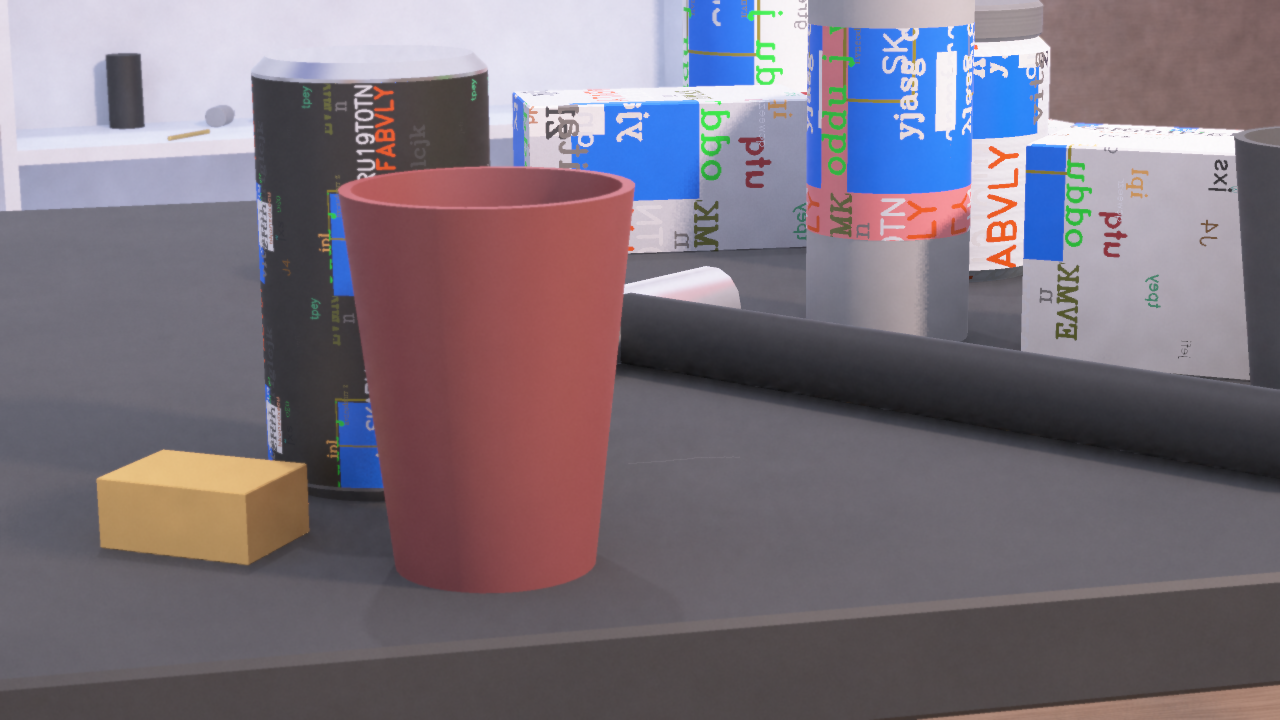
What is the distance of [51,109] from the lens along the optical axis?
8.003 ft

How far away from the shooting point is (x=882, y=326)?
32.91 inches

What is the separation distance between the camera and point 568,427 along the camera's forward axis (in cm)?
56.4

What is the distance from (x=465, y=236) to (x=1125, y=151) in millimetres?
322

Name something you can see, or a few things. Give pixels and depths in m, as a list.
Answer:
- cup (490, 364): 0.551 m
- hammer (947, 377): 0.718 m

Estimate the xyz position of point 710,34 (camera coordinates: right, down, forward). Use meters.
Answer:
(0.035, -0.160, 1.142)

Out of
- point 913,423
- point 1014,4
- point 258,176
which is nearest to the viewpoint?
point 258,176

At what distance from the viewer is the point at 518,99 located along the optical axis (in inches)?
41.48

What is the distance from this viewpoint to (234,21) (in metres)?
2.49

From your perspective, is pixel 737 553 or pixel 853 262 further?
pixel 853 262

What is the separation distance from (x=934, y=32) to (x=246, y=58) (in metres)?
1.78

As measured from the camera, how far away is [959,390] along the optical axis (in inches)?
28.16

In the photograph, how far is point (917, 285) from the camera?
0.83m

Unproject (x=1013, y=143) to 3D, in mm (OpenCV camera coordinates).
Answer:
(153, -89, 953)

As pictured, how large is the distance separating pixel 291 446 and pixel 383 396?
94 mm

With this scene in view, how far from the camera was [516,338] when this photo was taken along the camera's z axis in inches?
21.65

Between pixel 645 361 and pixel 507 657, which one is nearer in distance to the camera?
pixel 507 657

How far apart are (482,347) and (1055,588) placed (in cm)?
15.2
